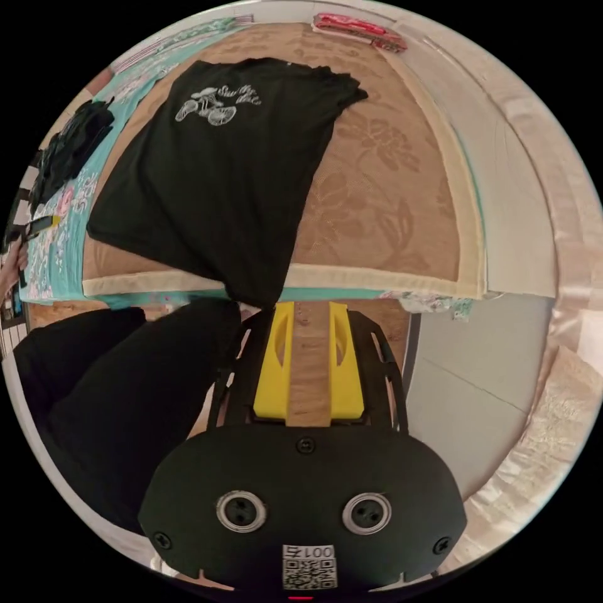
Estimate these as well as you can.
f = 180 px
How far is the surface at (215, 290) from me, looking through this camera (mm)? Maybe 246 mm.
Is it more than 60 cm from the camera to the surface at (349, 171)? no
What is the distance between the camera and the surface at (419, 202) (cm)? Somewhere near 26.1 cm.
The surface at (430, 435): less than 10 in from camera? no
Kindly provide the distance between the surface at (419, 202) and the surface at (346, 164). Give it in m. roughly 0.158 m
